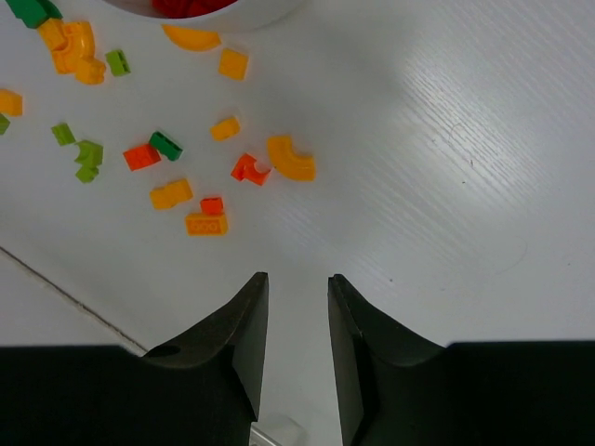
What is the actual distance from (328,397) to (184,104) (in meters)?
0.297

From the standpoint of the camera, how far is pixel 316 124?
25.7 centimetres

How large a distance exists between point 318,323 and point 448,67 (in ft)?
0.738

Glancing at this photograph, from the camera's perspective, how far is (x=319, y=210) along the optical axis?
283mm

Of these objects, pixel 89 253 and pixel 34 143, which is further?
pixel 89 253

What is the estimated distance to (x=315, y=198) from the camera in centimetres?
28.0

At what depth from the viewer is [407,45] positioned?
0.748ft

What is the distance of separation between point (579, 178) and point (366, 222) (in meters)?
0.144

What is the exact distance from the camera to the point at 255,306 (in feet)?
0.351

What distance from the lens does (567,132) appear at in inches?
9.10

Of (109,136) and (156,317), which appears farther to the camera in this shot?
(156,317)

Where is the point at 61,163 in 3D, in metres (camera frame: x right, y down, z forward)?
(-0.206, -0.054, 0.307)

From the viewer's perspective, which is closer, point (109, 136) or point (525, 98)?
point (525, 98)

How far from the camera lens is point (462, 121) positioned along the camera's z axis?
0.786 feet

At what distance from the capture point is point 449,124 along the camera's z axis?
242 millimetres

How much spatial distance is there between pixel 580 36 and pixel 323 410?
1.196 feet

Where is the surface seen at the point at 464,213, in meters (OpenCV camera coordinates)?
(0.116, -0.010, 0.264)

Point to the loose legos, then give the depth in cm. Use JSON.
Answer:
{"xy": [168, 194], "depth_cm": 29.2}
